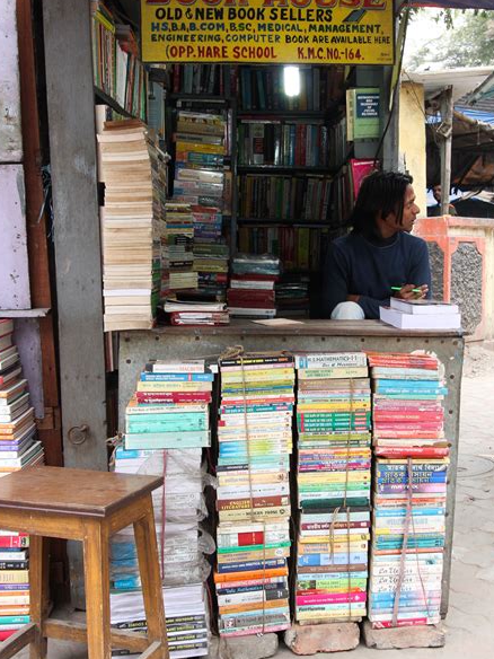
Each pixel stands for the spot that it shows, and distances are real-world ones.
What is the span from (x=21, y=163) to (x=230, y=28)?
110 cm

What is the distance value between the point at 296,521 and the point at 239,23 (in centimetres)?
209

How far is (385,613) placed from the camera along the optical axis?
2272mm

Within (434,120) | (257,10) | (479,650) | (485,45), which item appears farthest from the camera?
(485,45)

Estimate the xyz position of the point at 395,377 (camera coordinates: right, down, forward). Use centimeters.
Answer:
(52, 17, 223)

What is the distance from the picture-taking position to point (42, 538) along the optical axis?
208 centimetres

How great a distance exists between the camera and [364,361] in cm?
224

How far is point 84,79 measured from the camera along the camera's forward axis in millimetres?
2301

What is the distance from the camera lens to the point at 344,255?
331 centimetres

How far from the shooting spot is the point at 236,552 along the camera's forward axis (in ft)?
7.30

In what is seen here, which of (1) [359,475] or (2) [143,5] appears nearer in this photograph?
(1) [359,475]

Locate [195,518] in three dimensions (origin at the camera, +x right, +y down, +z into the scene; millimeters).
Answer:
(-172, 635, 2149)

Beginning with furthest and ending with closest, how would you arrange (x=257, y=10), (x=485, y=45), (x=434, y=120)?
(x=485, y=45)
(x=434, y=120)
(x=257, y=10)

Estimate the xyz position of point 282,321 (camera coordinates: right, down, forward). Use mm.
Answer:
(145, -35, 2596)

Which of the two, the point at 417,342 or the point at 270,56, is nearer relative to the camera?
the point at 417,342

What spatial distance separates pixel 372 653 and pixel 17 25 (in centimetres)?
257

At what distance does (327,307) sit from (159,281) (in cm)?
100

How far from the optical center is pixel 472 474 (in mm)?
4161

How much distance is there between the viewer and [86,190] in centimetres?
234

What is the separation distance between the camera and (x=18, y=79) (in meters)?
2.32

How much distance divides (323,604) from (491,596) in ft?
2.68

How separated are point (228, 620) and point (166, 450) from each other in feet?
2.13

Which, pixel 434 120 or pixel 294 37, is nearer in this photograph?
pixel 294 37
